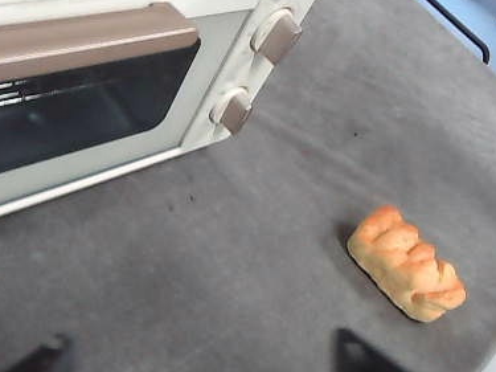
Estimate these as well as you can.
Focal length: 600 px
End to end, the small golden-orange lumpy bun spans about 10.5 cm.
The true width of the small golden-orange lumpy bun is 5.9 cm.
